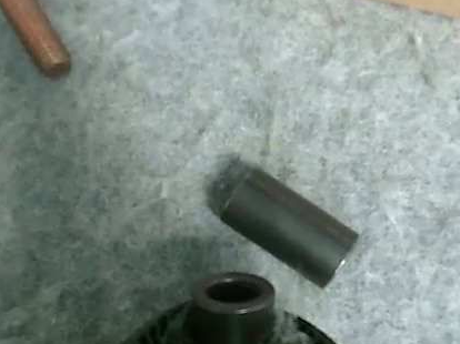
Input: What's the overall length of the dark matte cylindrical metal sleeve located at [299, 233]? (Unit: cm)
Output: 3.3 cm
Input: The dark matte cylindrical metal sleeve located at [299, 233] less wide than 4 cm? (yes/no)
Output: Yes
